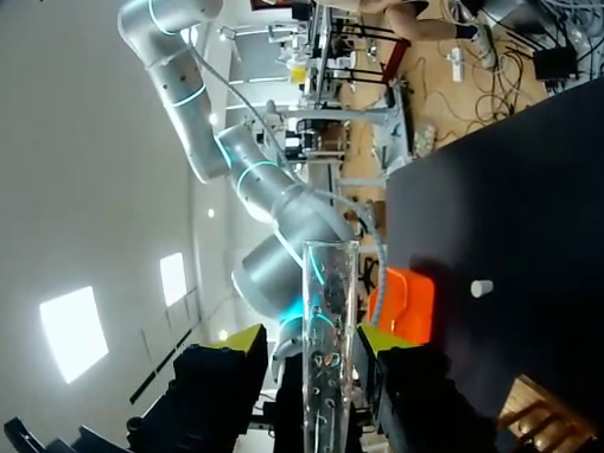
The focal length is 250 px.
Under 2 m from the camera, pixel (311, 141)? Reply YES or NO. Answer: NO
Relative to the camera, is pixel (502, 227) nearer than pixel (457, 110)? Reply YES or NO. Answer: YES
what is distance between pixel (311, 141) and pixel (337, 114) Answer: 2.48 m
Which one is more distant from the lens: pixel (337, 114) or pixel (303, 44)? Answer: Pixel (303, 44)
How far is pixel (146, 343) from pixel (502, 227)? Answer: 2.89 m
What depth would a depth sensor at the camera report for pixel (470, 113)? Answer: 1.11 m
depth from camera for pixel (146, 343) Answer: 2.07 m
